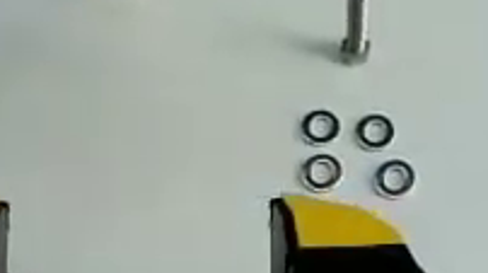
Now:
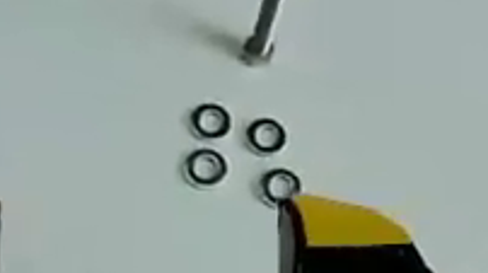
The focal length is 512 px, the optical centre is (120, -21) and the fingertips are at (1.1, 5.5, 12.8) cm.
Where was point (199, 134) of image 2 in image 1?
[311, 140]
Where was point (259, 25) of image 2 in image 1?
[350, 26]
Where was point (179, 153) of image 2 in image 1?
[295, 162]
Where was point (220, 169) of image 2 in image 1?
[336, 171]
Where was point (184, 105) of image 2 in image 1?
[293, 116]
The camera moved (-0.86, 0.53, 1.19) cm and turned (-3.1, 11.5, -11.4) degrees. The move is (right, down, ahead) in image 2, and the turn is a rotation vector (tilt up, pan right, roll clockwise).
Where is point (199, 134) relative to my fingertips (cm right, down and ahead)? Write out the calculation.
In image 1: (311, 140)
Lens distortion: too large to triangulate
Estimated depth ≈ 23.2 cm
Right of the camera ≈ 3.7 cm
Down from the camera ≈ 7.3 cm
From the fingertips = (right, down, depth) - fingertips = (3.7, 7.3, 23.2) - (1.1, 5.5, 12.8) = (2.6, 1.8, 10.4) cm
If I closed now, would that point be between the fingertips? no
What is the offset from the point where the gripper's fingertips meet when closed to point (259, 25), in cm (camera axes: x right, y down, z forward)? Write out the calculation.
In image 1: (350, 26)
Lens distortion: too large to triangulate
Estimated depth ≈ 23.9 cm
Right of the camera ≈ 6.7 cm
Down from the camera ≈ 2.2 cm
From the fingertips = (right, down, depth) - fingertips = (6.7, 2.2, 23.9) - (1.1, 5.5, 12.8) = (5.6, -3.3, 11.1) cm
If I closed now, would that point be between the fingertips? no
